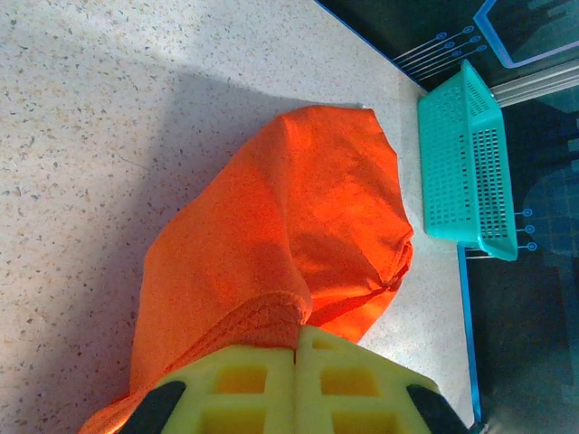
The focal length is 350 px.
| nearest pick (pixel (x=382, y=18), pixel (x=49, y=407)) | pixel (x=49, y=407) |
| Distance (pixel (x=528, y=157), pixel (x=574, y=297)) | 30.0 cm |
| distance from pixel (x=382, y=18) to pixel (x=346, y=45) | 8.6 cm |
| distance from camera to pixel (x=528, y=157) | 76.0 cm |
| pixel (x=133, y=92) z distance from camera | 28.4 cm |
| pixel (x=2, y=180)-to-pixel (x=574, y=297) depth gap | 46.5 cm |
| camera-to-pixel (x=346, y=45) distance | 54.1 cm |
